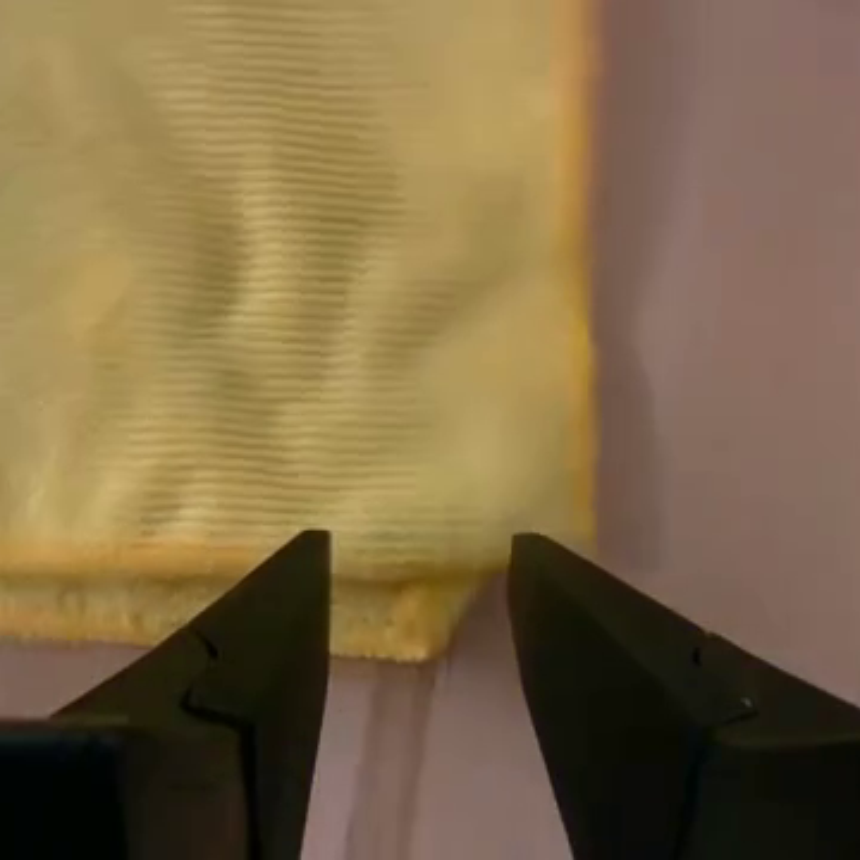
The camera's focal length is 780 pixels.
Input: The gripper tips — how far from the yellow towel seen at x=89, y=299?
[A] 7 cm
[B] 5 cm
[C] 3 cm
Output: A
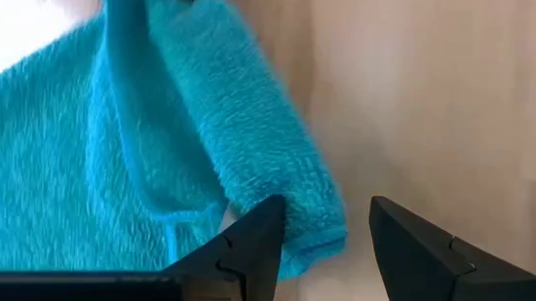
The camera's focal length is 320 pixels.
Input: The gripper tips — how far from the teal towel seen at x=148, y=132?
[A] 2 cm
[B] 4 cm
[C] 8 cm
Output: C
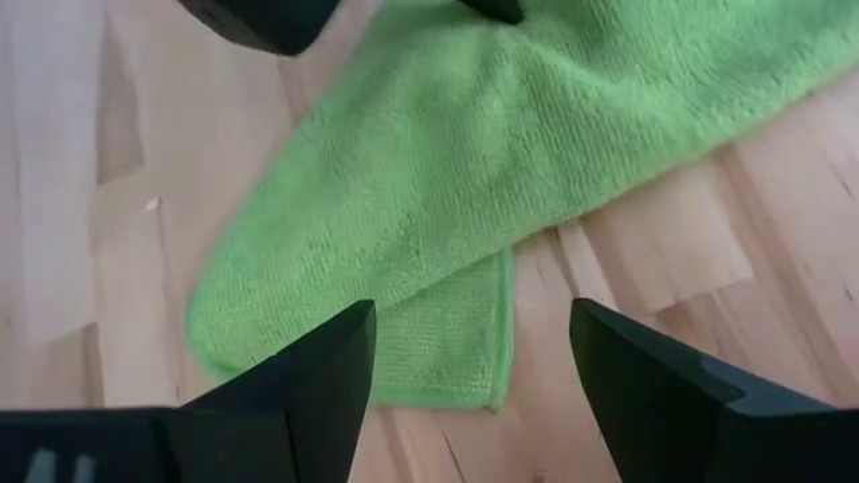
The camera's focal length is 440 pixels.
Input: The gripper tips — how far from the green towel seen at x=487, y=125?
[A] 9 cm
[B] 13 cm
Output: A
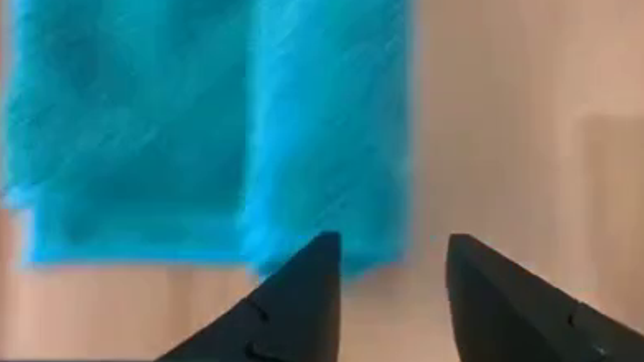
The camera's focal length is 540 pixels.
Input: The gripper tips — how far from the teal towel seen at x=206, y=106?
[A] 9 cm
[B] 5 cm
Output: A
